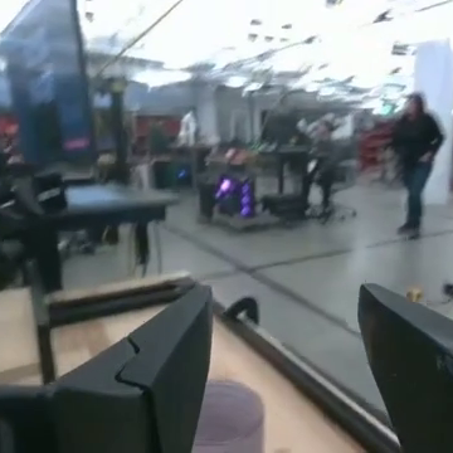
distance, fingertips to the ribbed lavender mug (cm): 27.0
